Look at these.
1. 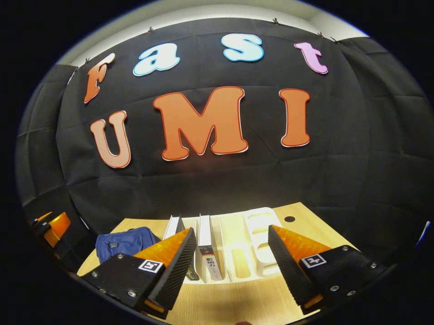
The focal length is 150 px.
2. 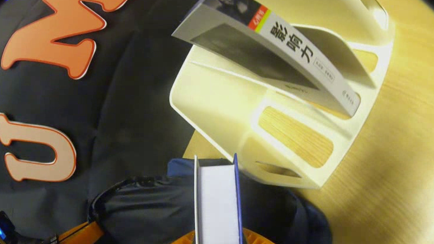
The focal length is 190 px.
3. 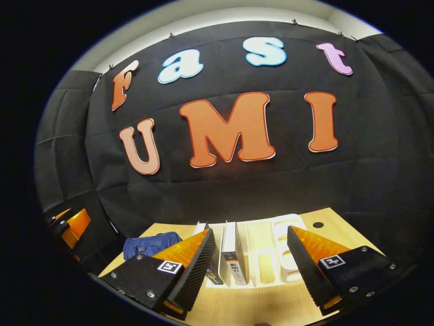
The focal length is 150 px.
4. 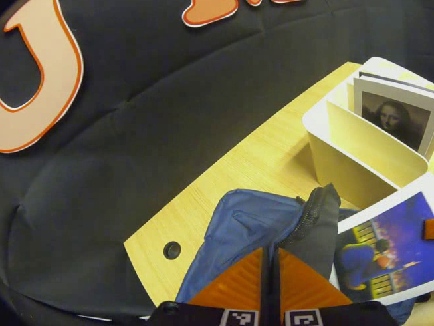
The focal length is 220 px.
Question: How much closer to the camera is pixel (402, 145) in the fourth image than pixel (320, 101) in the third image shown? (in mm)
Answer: 191 mm

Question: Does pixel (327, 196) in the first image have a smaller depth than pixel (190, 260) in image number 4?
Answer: no

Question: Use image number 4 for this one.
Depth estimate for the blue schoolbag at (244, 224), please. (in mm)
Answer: 351 mm

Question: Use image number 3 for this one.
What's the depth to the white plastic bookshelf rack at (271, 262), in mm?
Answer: 366 mm

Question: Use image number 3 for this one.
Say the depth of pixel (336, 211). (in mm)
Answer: 583 mm

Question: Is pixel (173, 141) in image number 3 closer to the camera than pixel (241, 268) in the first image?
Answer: no

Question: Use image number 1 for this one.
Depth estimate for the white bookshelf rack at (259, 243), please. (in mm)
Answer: 318 mm

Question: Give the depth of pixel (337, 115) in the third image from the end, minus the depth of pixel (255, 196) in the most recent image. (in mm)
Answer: -127 mm

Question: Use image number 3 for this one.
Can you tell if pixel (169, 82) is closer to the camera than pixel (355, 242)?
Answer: no

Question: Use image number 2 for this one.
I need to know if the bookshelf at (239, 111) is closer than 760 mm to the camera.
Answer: yes

